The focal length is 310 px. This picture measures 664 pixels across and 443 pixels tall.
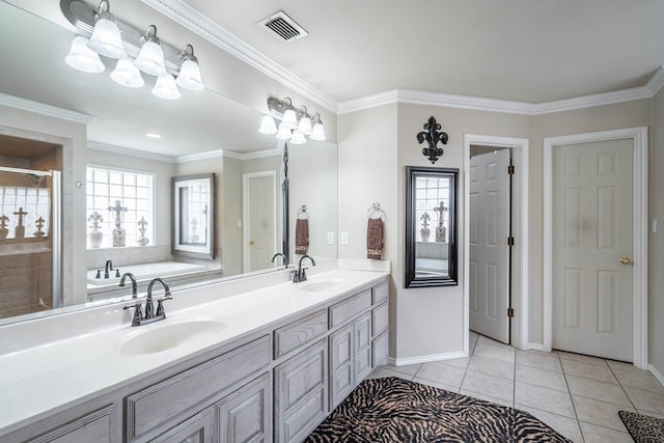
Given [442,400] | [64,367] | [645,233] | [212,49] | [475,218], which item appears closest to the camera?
[64,367]

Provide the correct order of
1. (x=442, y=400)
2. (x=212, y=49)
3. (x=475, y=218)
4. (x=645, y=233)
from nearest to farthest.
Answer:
(x=212, y=49) → (x=442, y=400) → (x=645, y=233) → (x=475, y=218)

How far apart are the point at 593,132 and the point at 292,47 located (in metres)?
2.83

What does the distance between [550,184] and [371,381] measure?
252 cm

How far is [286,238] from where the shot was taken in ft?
8.40

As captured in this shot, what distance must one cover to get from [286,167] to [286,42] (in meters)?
0.90

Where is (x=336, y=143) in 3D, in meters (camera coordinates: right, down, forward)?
(0.05, -0.77, 3.10)

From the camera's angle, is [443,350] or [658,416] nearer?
[658,416]

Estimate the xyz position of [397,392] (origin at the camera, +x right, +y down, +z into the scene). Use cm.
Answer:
(49, 128, 234)

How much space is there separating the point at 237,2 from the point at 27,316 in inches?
67.5

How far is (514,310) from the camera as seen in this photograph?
3.20 meters

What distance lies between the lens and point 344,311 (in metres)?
2.14

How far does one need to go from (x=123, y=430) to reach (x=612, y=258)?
3750 millimetres

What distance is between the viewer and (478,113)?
298cm

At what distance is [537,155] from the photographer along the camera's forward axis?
10.2 ft

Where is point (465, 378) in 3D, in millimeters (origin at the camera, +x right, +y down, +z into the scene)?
(1098, 1291, 2578)

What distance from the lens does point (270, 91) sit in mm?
2324

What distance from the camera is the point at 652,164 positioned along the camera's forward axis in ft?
8.69

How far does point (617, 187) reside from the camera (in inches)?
112

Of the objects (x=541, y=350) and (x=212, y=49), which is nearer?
(x=212, y=49)

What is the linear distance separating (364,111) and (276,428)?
2.57 metres

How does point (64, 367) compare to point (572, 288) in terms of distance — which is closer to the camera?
point (64, 367)

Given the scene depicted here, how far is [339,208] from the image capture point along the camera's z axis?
3.08 metres
